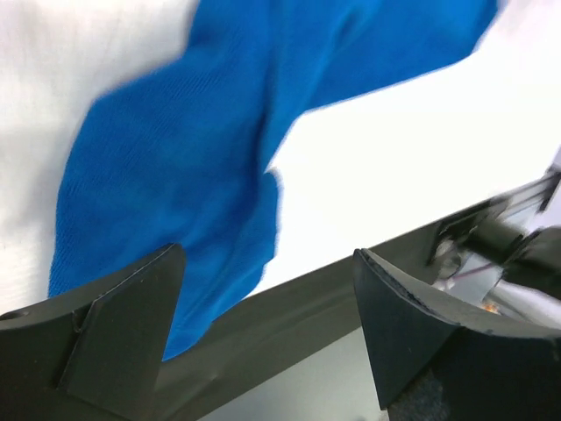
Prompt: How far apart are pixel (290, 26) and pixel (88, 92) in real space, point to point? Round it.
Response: 11 centimeters

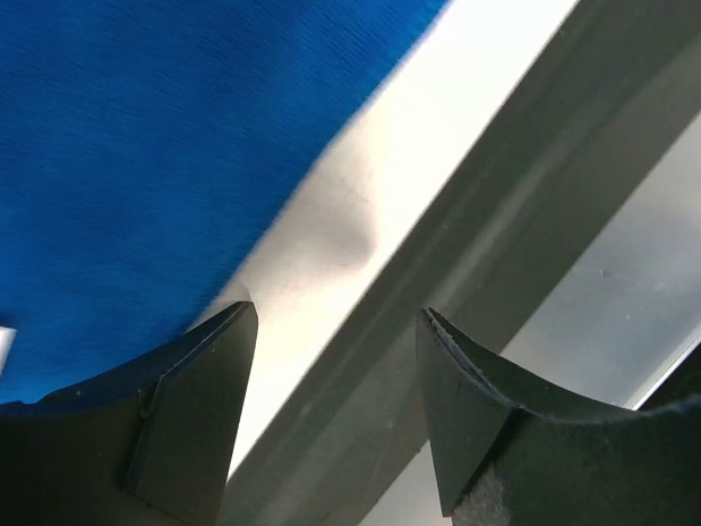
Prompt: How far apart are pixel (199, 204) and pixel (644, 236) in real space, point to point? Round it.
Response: 28 centimeters

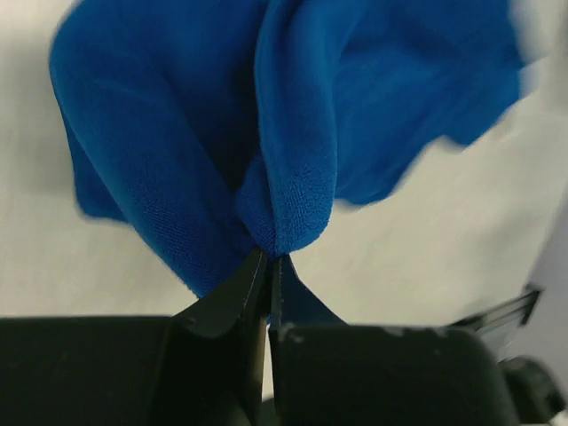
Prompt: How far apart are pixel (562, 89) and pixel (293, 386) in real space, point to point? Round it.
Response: 50 centimeters

